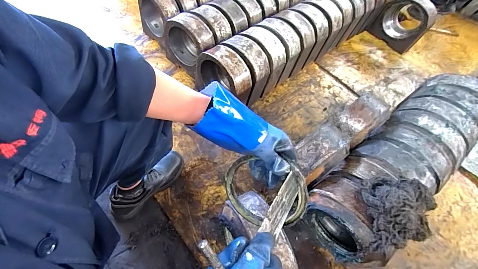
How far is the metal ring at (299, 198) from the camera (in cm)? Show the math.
Edges: (225, 191), (308, 192)
Real size ≈ 16.4 cm
Size in the image = √((308 - 225)² + (192 - 191)²) = 83 px
Focal length ≈ 250 px
Depth = focal length · real size / size in the image = 250 · 16.4 / 83 = 49.4 cm
